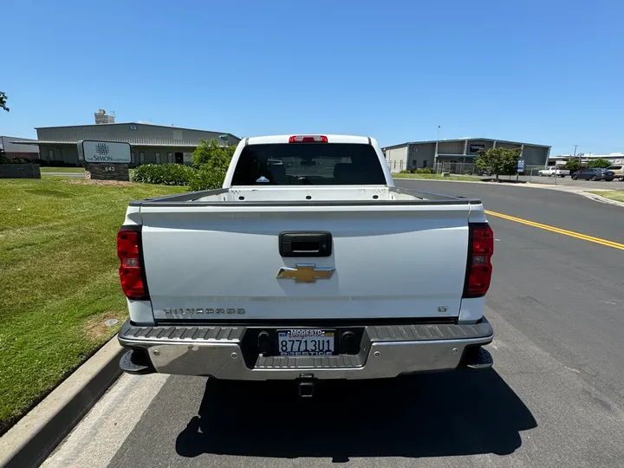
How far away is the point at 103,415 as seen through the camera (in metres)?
2.80

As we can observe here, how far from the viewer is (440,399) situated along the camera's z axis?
3057 mm

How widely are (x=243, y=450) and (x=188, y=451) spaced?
0.37 meters

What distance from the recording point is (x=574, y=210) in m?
16.0

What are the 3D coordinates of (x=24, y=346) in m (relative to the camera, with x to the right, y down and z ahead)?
(-2.69, 1.05, 3.40)

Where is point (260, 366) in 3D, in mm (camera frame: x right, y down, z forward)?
(-320, 820, 2252)

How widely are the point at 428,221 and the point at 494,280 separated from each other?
4.72 m

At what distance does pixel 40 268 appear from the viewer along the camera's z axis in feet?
18.1

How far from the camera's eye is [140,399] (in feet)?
9.89

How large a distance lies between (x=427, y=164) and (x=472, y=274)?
3052 inches

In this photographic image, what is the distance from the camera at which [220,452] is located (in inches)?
95.9

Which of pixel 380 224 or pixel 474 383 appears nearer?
pixel 380 224

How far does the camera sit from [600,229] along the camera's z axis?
443 inches

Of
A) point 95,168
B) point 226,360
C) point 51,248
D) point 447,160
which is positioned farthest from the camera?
point 447,160

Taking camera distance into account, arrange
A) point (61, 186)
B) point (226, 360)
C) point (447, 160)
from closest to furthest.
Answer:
point (226, 360)
point (61, 186)
point (447, 160)

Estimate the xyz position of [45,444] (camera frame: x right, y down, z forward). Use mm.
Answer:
(-1796, 1417, 2445)

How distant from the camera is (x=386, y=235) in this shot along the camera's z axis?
2.20 meters

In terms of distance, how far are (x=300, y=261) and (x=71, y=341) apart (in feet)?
8.94

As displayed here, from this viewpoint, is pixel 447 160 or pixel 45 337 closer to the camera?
pixel 45 337

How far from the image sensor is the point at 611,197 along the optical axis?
69.5ft

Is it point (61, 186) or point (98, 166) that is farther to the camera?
point (98, 166)

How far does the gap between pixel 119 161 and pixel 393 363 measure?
58.9 feet

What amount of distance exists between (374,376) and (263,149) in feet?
10.3
